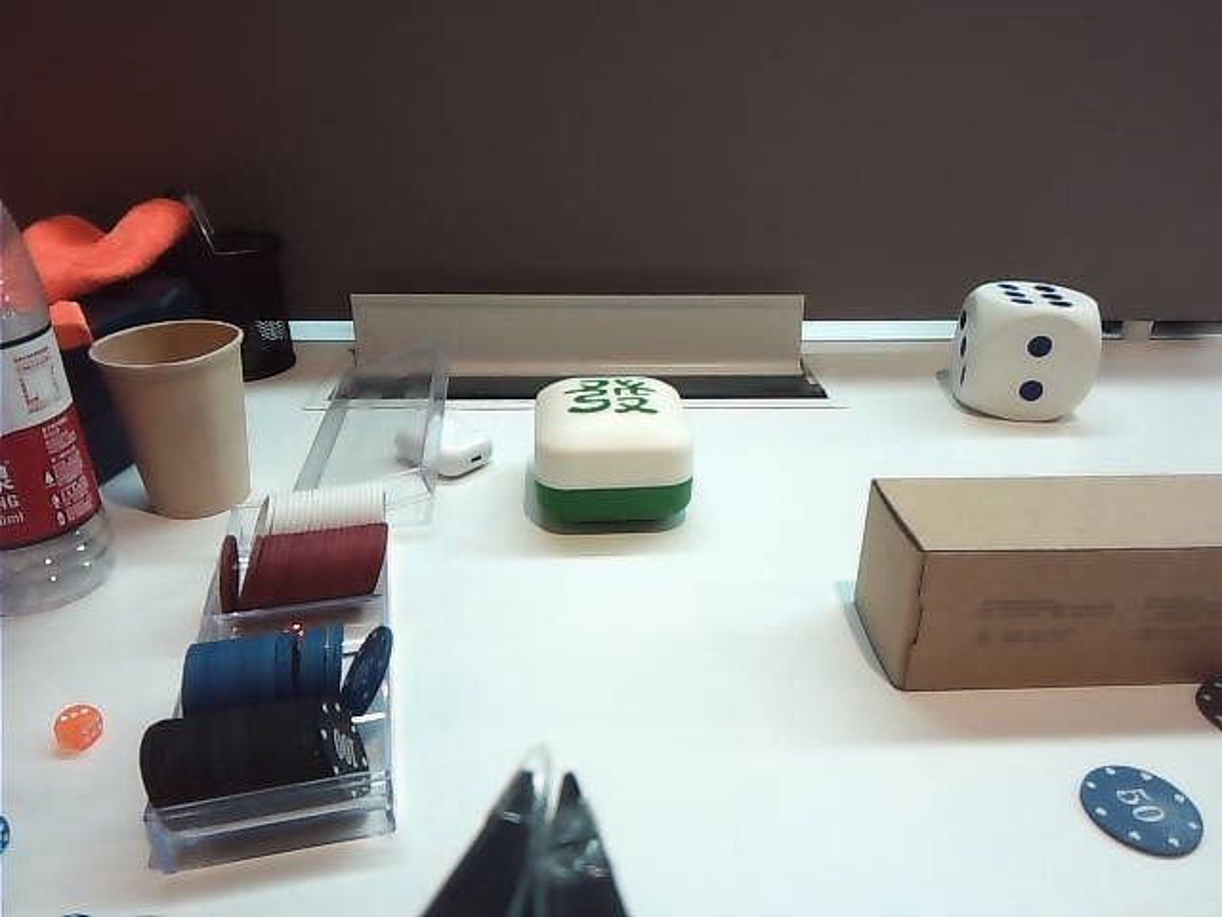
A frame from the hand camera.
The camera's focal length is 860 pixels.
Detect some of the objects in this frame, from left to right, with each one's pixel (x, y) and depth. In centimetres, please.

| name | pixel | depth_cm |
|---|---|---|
| plastic bottle | [54, 528] | 39.8 |
| orange plush toy | [73, 256] | 58.0 |
| small orange die | [77, 726] | 32.8 |
| brown paper cup | [176, 388] | 45.2 |
| clear plastic chip tray | [182, 837] | 27.6 |
| poker chip | [212, 755] | 27.8 |
| poker chip | [228, 562] | 38.2 |
| black mesh pen holder | [237, 276] | 65.5 |
| poker chip | [369, 665] | 32.1 |
| large white die | [1024, 350] | 59.8 |
| brown cardboard box | [1112, 579] | 34.3 |
| poker chip | [1142, 810] | 30.4 |

